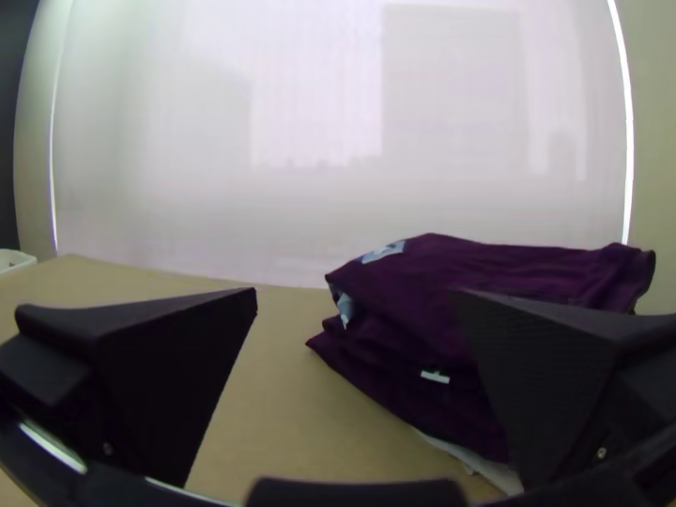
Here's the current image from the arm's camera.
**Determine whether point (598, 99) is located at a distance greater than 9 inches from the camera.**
yes

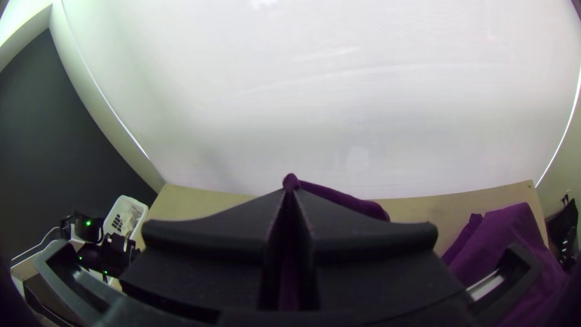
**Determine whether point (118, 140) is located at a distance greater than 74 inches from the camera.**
no

